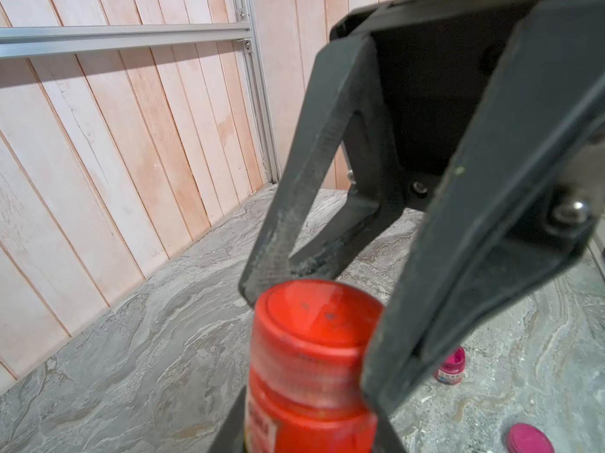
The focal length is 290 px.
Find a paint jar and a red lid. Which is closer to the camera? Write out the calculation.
Paint jar: pixel (446, 376), depth ≈ 31.2 cm
Red lid: pixel (529, 445), depth ≈ 25.6 cm
Compare the depths: 25.6 < 31.2
Closer to the camera: red lid
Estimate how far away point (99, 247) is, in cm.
48.5
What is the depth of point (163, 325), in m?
0.444
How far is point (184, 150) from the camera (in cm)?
60.7
